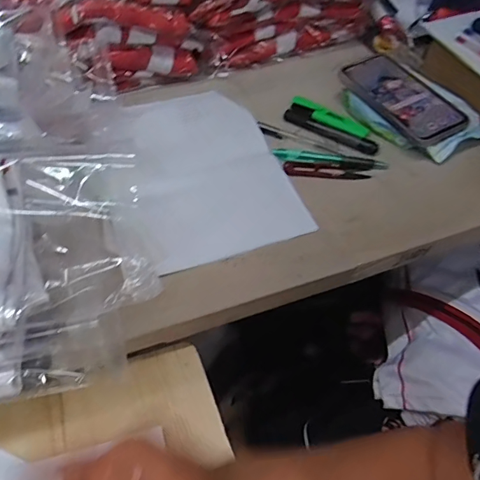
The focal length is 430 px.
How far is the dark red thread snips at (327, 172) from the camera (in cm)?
52.5
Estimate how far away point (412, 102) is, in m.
0.552
